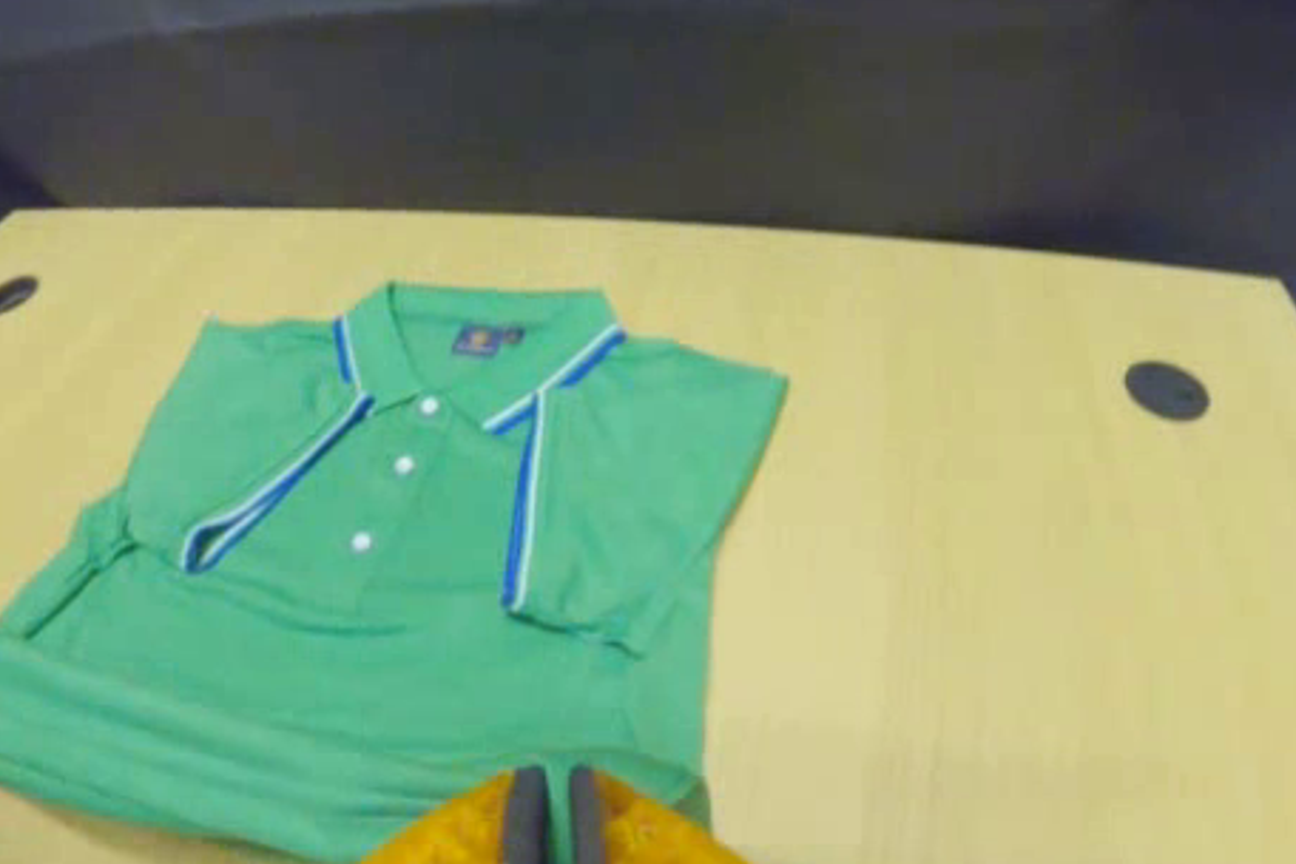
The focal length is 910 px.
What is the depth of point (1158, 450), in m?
0.421
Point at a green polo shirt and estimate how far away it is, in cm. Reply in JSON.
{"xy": [373, 603], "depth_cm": 40.8}
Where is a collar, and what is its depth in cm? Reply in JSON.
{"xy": [561, 314], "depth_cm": 56.9}
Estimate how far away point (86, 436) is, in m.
0.523
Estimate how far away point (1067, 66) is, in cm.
46.9
